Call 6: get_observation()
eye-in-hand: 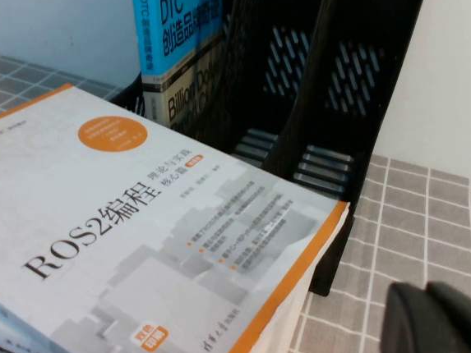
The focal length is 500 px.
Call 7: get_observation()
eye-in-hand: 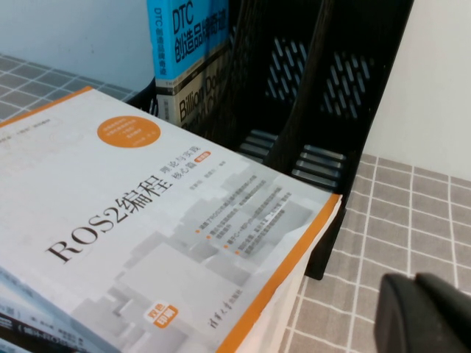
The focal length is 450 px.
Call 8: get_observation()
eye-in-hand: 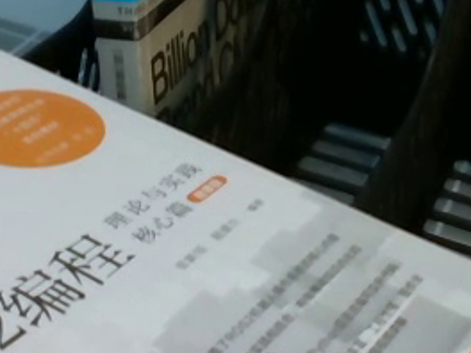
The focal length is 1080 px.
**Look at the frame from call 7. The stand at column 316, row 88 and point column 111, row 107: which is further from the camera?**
The stand at column 316, row 88.

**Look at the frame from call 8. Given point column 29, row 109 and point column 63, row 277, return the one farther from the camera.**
Point column 29, row 109.

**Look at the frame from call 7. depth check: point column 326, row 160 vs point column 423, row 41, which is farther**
Point column 326, row 160.

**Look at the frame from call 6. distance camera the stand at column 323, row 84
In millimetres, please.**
Around 579 millimetres.

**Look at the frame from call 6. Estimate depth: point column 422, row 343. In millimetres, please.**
Around 88 millimetres.

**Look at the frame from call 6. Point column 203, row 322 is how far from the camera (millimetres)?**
Around 248 millimetres.

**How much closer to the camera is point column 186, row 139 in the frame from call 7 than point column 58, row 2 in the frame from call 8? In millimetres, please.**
304 millimetres.

